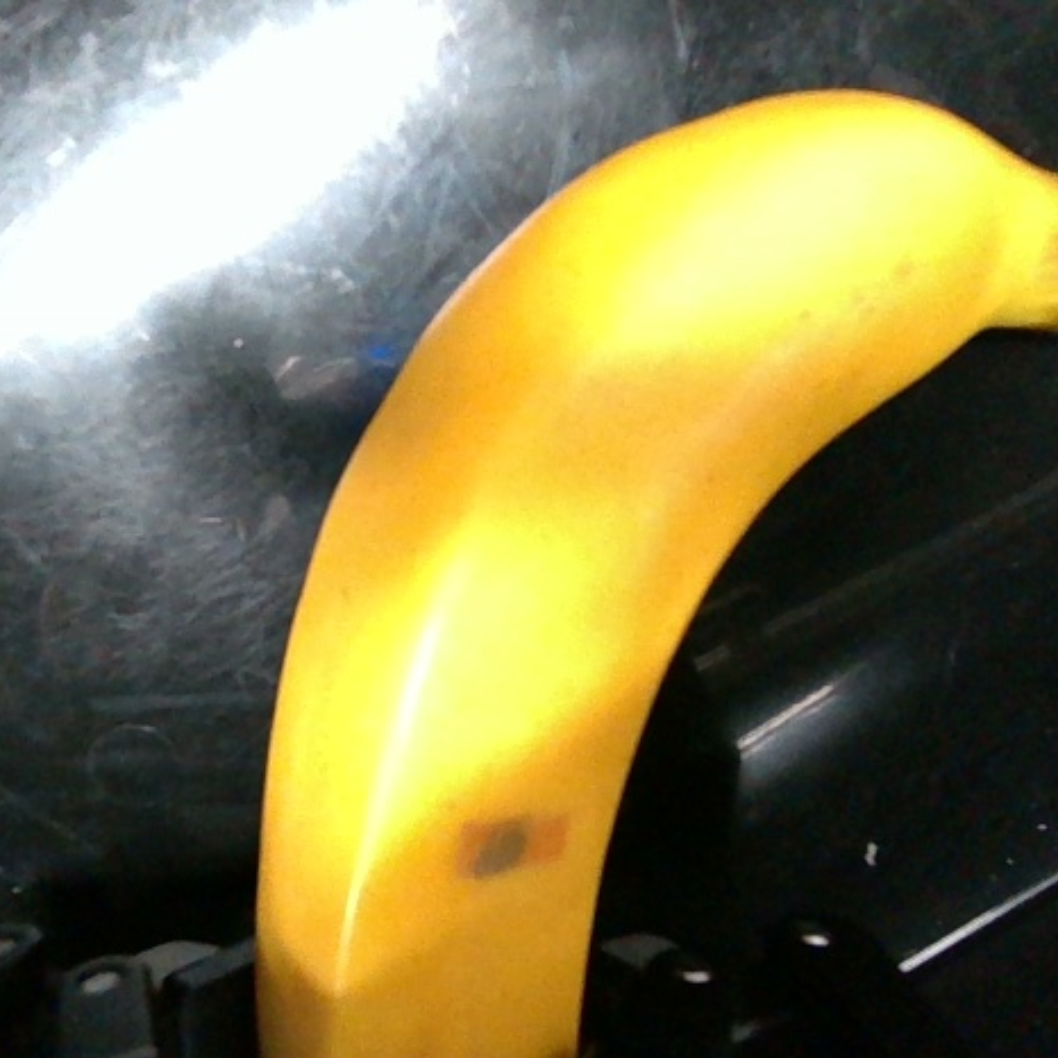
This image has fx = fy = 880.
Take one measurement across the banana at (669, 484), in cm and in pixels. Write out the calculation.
Actual size ≈ 12.7 cm
Opposite edges: (259, 1017), (952, 118)
Apparent size = √((952 - 259)² + (1017 - 118)²) = 1135 px
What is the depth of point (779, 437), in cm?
9.3
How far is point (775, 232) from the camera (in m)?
0.09
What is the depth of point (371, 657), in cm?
8.6
